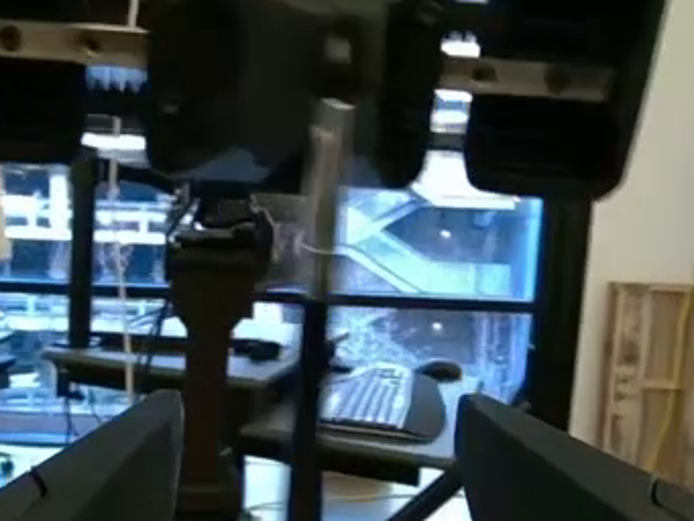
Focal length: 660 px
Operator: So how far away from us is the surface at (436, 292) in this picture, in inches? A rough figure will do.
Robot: 142
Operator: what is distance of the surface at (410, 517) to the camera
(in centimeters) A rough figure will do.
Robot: 68
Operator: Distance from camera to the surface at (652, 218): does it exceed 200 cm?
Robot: yes
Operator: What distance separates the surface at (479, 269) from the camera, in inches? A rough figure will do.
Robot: 143
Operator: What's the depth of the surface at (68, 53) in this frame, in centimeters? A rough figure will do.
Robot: 16
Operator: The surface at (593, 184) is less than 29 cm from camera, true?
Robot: yes
